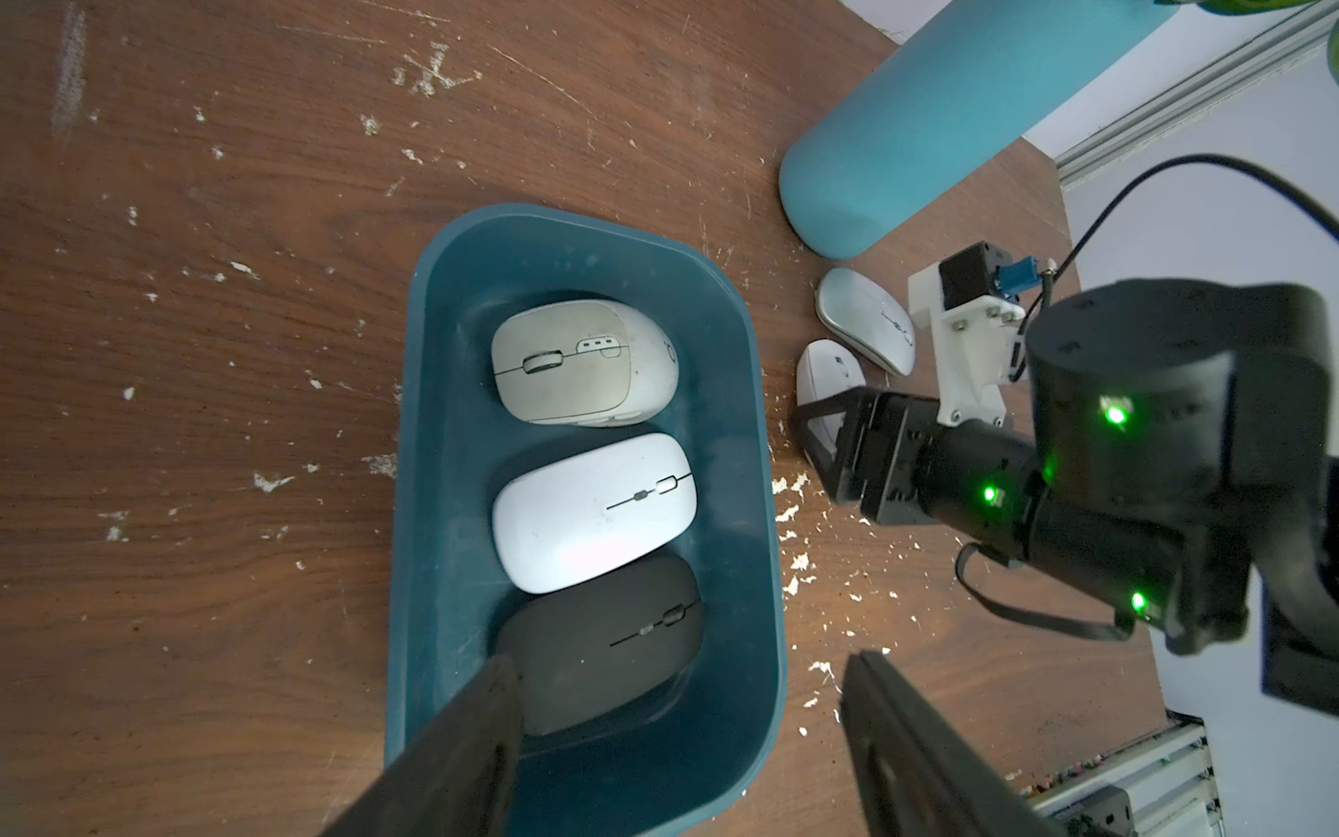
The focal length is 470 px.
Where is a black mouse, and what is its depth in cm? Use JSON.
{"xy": [601, 646], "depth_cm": 21.8}
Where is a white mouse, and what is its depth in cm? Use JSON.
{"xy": [594, 511], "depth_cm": 22.5}
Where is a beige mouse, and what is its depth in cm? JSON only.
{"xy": [579, 363], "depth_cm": 22.5}
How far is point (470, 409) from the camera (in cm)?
23.3
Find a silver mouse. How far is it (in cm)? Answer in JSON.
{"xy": [866, 319], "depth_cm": 36.9}
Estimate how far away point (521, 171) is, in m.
0.276
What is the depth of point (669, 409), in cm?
28.4
